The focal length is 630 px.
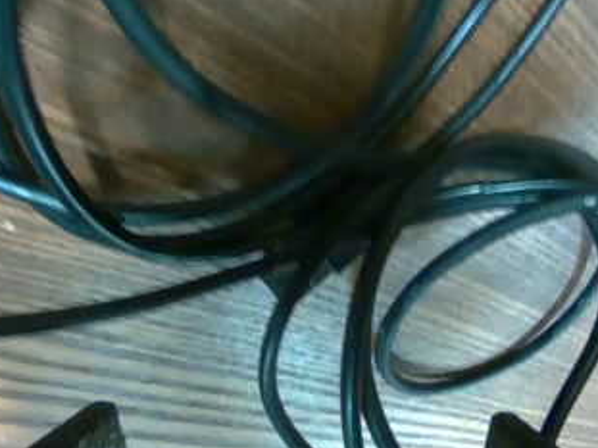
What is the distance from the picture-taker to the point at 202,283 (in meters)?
0.128

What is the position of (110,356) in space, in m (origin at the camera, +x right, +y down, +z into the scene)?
(-0.039, 0.028, 0.130)

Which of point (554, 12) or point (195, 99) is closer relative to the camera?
point (195, 99)

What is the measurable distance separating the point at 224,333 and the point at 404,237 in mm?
47

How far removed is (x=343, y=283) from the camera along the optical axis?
0.147 meters

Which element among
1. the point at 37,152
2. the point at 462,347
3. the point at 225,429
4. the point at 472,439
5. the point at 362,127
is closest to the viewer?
the point at 37,152

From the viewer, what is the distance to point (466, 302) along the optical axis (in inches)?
6.81

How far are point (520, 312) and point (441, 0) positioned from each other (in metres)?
0.109

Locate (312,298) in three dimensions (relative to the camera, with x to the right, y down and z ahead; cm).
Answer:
(0.3, 1.7, 14.6)

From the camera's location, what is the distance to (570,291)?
0.193m

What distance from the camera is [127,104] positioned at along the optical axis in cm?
10.2

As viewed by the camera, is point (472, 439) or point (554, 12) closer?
point (554, 12)

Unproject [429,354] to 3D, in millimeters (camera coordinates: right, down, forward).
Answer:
(38, 38, 180)

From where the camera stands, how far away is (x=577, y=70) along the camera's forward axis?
0.459 feet

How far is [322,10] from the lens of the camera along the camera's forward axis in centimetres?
10.6

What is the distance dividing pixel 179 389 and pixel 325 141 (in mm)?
68

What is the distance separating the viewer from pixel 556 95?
142 millimetres

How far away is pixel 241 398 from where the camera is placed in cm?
15.6

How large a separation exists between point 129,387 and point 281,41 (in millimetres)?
82

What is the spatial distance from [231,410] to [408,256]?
0.192 ft

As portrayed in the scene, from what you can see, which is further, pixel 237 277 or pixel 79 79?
pixel 237 277

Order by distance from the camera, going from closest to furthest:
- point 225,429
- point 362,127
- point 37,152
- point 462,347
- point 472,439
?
1. point 37,152
2. point 362,127
3. point 225,429
4. point 462,347
5. point 472,439
